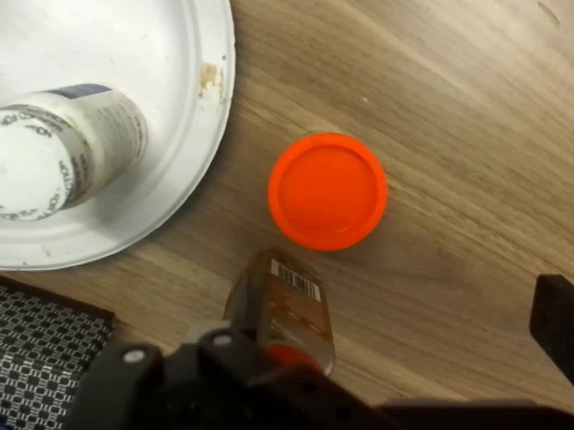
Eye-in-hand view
Q1. Now determine: the spot at <73, 373> or the spot at <422, 268>, which is farther from the camera?
A1. spot at <422, 268>

Q2. Estimate how far from the lens the spice bottle near <298, 301> is. (Unit: inches) Number only.
A2. 9.0

Q3. Between the spice bottle near <298, 301> and the spot at <418, 379>, how far is it (inches)? Number only.
A3. 5.0

Q4. how far is the spot at <133, 190> from the spot at <261, 67> in real life
(Unit: inches) Number only.
A4. 3.5

Q5. What's the distance to the spot at <34, 416> from the camera position (inches)? Number only.
A5. 9.4

Q6. which is deeper the spot at <133, 190> or the spot at <418, 379>
A6. spot at <418, 379>

